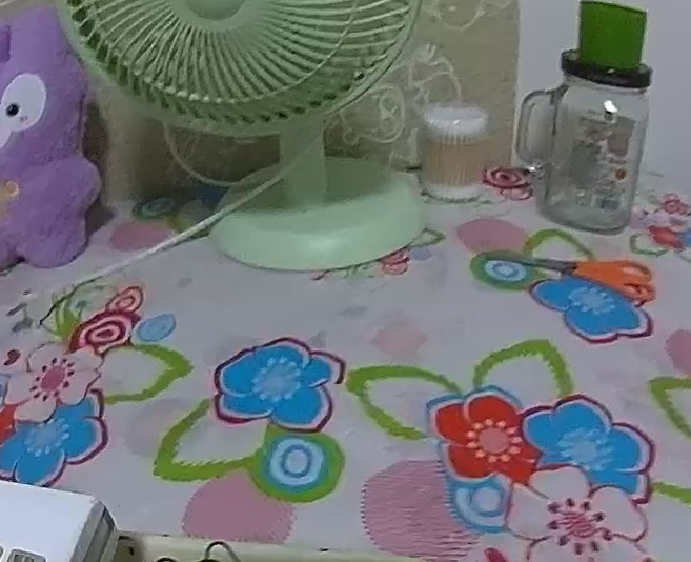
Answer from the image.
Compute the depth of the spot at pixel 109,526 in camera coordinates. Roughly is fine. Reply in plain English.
The camera sees the spot at pixel 109,526 at a depth of 14 centimetres.
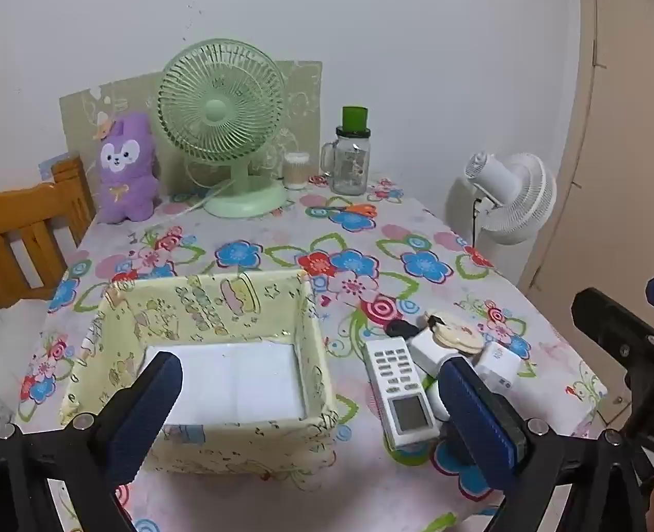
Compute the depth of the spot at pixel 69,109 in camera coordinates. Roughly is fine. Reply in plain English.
The camera sees the spot at pixel 69,109 at a depth of 45 centimetres.
